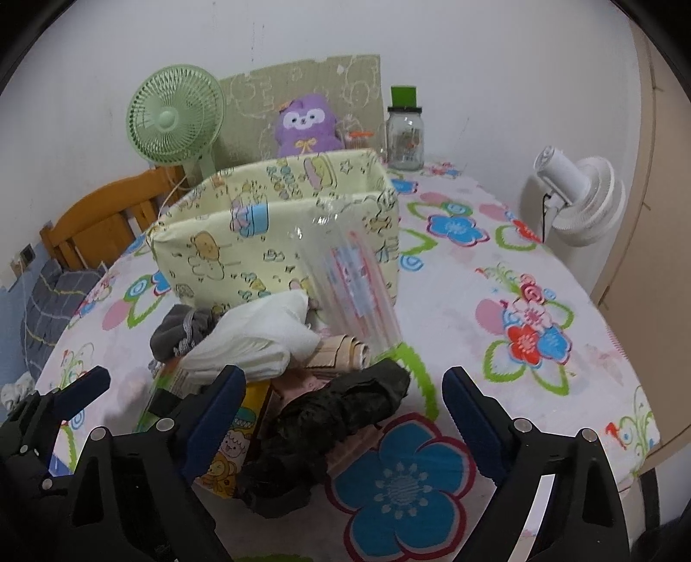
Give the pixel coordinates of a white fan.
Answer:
[575, 195]

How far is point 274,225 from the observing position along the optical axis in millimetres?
165

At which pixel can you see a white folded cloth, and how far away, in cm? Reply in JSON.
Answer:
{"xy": [259, 337], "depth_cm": 12.6}

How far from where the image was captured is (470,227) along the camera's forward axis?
30.9cm

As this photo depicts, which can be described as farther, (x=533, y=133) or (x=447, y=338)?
(x=533, y=133)

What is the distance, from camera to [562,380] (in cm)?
14.2

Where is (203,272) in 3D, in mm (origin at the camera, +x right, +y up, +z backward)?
(-110, 19, -189)

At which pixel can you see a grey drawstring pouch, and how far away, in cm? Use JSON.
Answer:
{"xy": [182, 329], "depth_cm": 17.0}

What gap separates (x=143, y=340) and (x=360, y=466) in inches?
9.38

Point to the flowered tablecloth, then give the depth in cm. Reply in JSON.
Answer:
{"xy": [518, 329], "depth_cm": 18.4}

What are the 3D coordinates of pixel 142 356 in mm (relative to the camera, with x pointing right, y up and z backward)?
(-195, -58, -200)

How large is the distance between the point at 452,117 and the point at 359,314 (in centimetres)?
65.3

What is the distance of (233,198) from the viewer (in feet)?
0.968

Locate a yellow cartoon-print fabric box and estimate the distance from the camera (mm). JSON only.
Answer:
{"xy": [277, 242], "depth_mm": 175}

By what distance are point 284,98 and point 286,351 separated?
2.104 ft

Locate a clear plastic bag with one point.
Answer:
[354,285]

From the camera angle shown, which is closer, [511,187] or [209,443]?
[209,443]

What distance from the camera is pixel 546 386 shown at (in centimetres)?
14.3

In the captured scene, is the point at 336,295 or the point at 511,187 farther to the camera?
the point at 511,187

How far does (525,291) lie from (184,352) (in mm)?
299

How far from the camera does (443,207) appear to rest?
35.6 centimetres

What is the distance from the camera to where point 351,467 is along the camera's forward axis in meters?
0.129

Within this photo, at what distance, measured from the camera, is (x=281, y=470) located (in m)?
0.089
